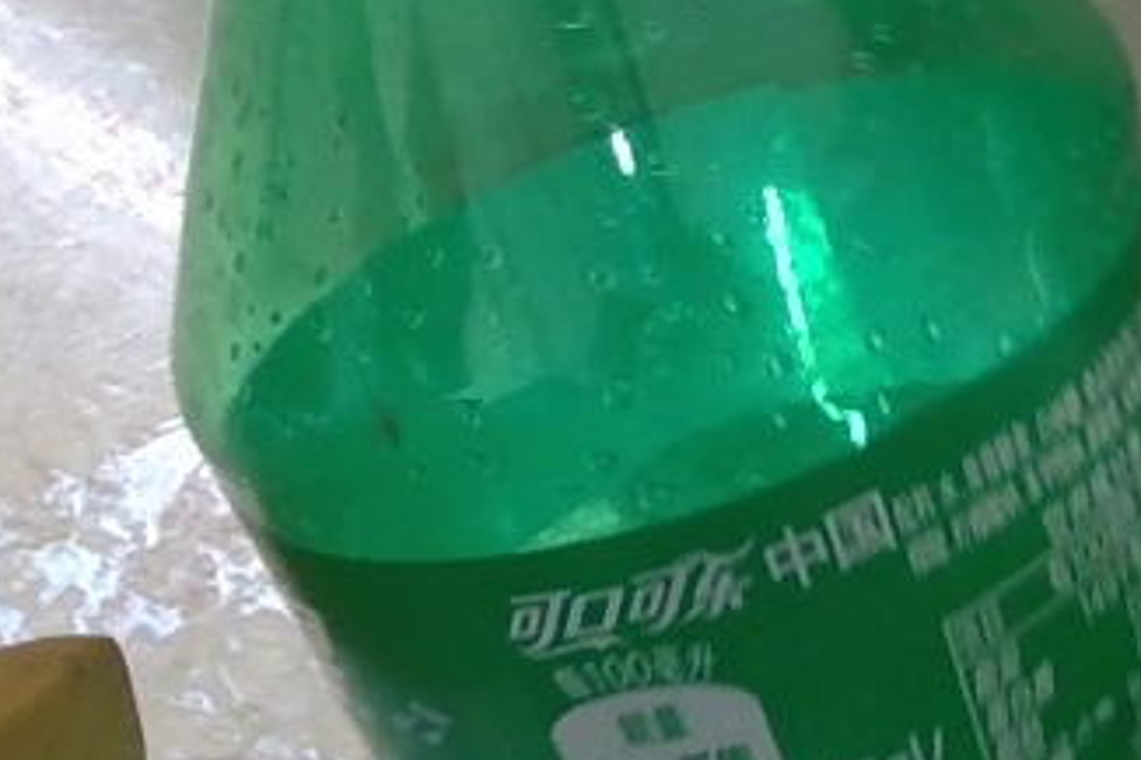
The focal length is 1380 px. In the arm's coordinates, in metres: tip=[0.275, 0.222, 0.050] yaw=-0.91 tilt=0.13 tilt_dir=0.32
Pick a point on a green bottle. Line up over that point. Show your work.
Green bottle: at (687, 372)
Where the gripper would land: (708, 705)
Gap right in the picture ≈ -0.001 m
Gap up in the picture ≈ 0.034 m
Picture right, in the arm's axes = (cos(yaw), sin(yaw)) = (cos(-0.91), sin(-0.91)) = (0.614, -0.790)
Picture up, in the arm's axes = (-sin(yaw), cos(yaw)) = (0.790, 0.614)
Move = gap right · picture right + gap up · picture up = -0.001 · (0.614, -0.790) + 0.034 · (0.790, 0.614) = (0.026, 0.022) m
Goal = tip + move = (0.275, 0.222) + (0.026, 0.022) = (0.301, 0.244) m
Distance to move = √(0.026² + 0.022²) = 0.034 m
Already lined up (within 0.02 m)? 0.034 ≥ 0.02, so no
